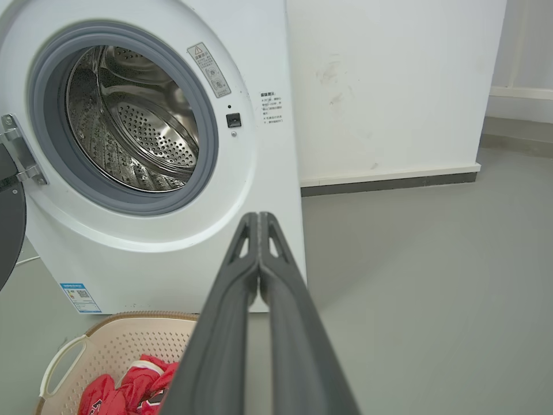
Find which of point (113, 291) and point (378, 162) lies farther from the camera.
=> point (378, 162)
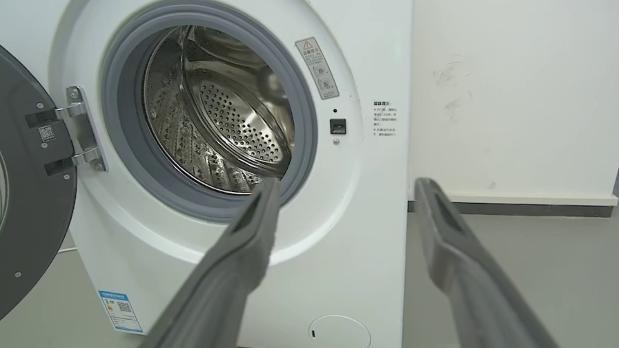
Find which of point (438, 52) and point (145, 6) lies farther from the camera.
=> point (438, 52)
